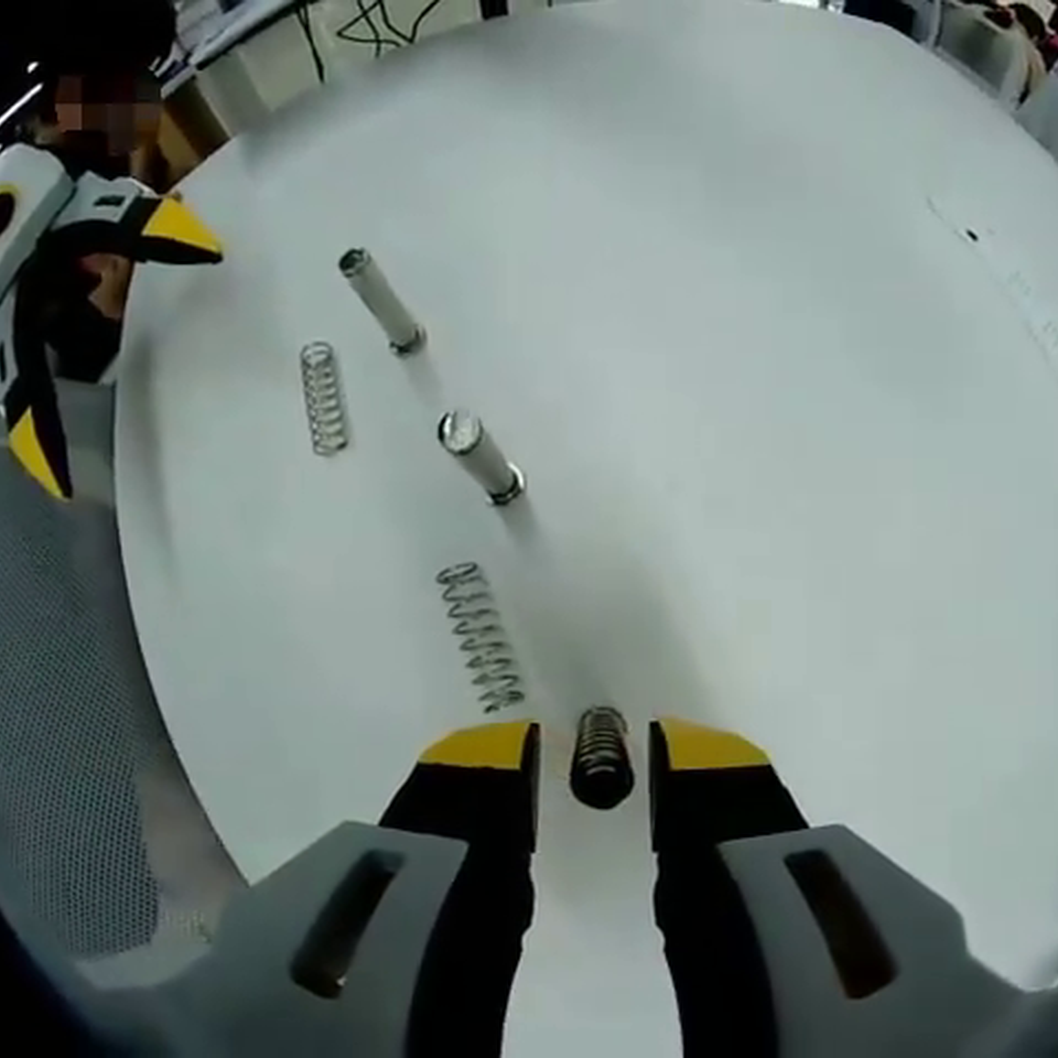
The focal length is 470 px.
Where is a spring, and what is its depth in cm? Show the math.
Position in the image: (474, 616)
Edges: (456, 564), (505, 706)
Apparent span = √((505 − 456)² + (706 − 564)²) = 150 px
True span ≈ 5.3 cm
Depth = focal length × true span / apparent span = 470 × 5.3 / 150 = 16.6 cm
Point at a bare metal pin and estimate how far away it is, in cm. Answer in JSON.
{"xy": [362, 270], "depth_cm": 12.8}
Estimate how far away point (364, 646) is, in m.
0.158
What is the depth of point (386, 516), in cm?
16.7
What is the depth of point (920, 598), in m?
0.153
